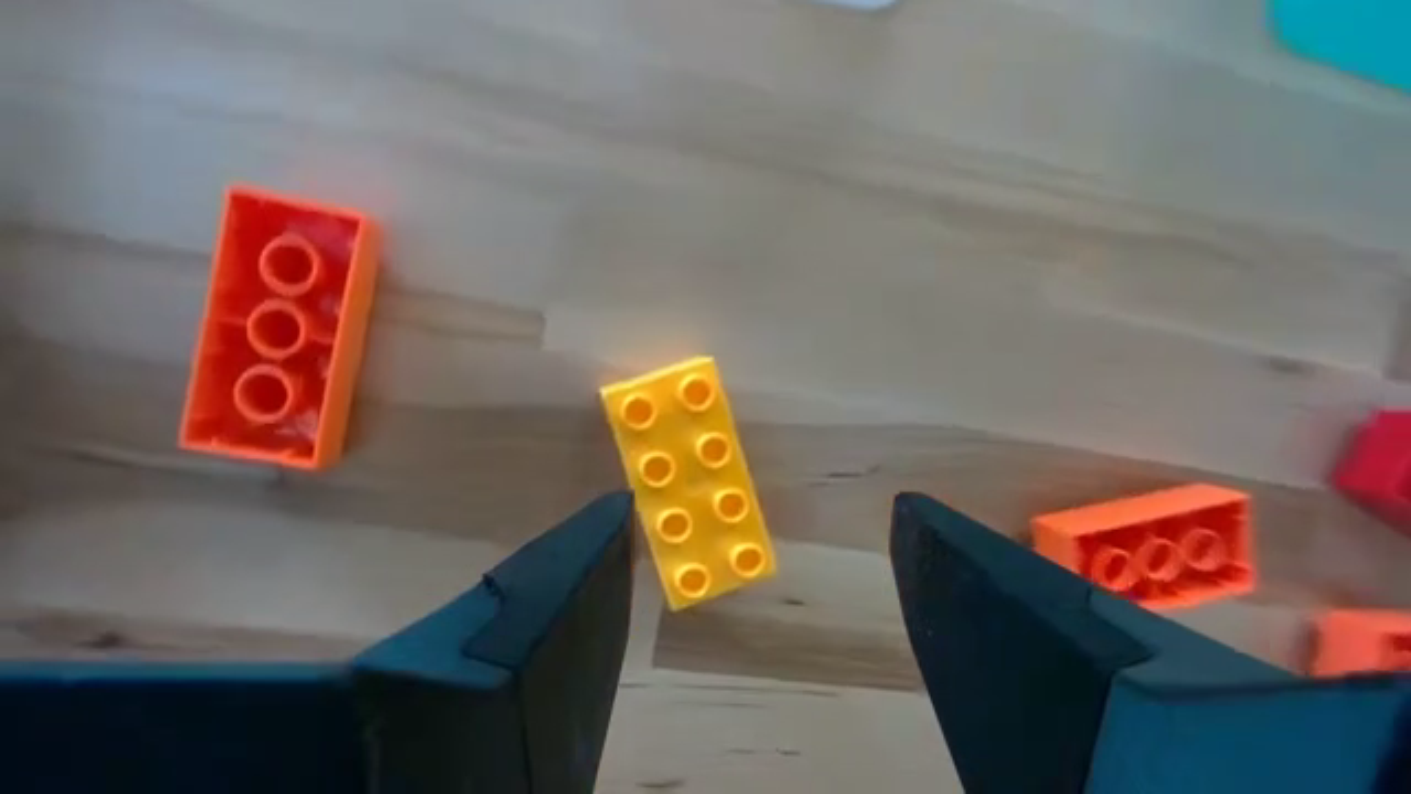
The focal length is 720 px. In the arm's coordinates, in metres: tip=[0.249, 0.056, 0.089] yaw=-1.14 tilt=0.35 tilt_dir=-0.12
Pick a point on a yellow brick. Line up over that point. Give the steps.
Yellow brick: pixel (669, 406)
Spot straight below the gripper: (689, 458)
Gap right in the picture ≈ -0.006 m
Gap up in the picture ≈ 0.014 m
Picture right, in the arm's axes = (cos(yaw), sin(yaw)) = (cos(-1.14), sin(-1.14)) = (0.418, -0.909)
Picture up, in the arm's axes = (-sin(yaw), cos(yaw)) = (0.909, 0.418)
Move = gap right × picture right + gap up × picture up = -0.006 × (0.418, -0.909) + 0.014 × (0.909, 0.418) = (0.010, 0.011) m
Goal = tip + move = (0.249, 0.056) + (0.010, 0.011) = (0.259, 0.067) m
Length of the move = √(0.010² + 0.011²) = 0.015 m
Already lined up (within 0.02 m)? 0.015 < 0.02, so yes
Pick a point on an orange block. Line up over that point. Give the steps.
Orange block: pixel (276, 362)
Spot straight below the gripper: (689, 458)
Gap right in the picture ≈ -0.104 m
Gap up in the picture ≈ 0.026 m
Picture right, in the arm's axes = (cos(yaw), sin(yaw)) = (cos(-1.14), sin(-1.14)) = (0.418, -0.909)
Picture up, in the arm's axes = (-sin(yaw), cos(yaw)) = (0.909, 0.418)
Move = gap right × picture right + gap up × picture up = -0.104 × (0.418, -0.909) + 0.026 × (0.909, 0.418) = (-0.020, 0.105) m
Goal = tip + move = (0.249, 0.056) + (-0.020, 0.105) = (0.229, 0.161) m
Length of the move = √((-0.020)² + 0.105²) = 0.107 m
Already lined up (within 0.02 m)? 0.107 ≥ 0.02, so no
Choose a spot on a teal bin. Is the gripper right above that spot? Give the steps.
Teal bin: pixel (1345, 36)
Spot straight below the gripper: (689, 458)
Gap right in the picture ≈ 0.230 m
Gap up in the picture ≈ 0.137 m
Picture right, in the arm's axes = (cos(yaw), sin(yaw)) = (cos(-1.14), sin(-1.14)) = (0.418, -0.909)
Picture up, in the arm's axes = (-sin(yaw), cos(yaw)) = (0.909, 0.418)
Move = gap right × picture right + gap up × picture up = 0.230 × (0.418, -0.909) + 0.137 × (0.909, 0.418) = (0.221, -0.152) m
Goal = tip + move = (0.249, 0.056) + (0.221, -0.152) = (0.470, -0.096) m
Length of the move = √(0.221² + (-0.152)²) = 0.268 m
Lined up (within 0.02 m)? 0.268 ≥ 0.02, so no
